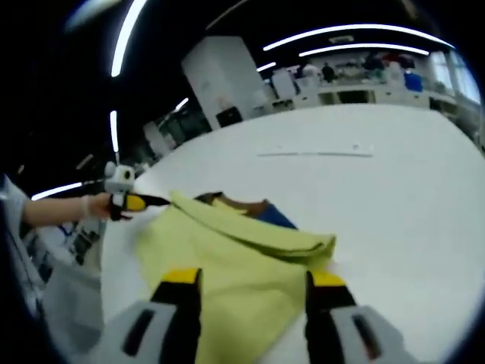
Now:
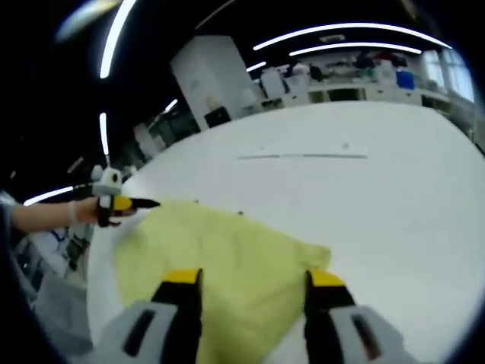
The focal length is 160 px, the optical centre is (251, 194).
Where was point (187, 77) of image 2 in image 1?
[199, 77]
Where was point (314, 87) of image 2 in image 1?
[323, 89]
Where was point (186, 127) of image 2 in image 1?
[197, 126]
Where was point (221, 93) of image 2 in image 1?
[232, 93]
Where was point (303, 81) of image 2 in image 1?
[313, 82]
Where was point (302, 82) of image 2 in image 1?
[312, 83]
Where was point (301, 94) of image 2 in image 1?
[312, 95]
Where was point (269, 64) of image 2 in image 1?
[279, 64]
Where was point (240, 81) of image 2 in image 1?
[251, 81]
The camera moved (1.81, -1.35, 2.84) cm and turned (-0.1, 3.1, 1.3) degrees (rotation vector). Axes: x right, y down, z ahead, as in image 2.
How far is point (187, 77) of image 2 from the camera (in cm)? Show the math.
Match in image 1: (199, 77)
Lens distortion: too large to triangulate
Depth by eye: about 227.0 cm
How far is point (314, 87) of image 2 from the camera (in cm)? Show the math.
Match in image 1: (323, 89)
Lens distortion: too large to triangulate
Depth by eye: about 170.5 cm
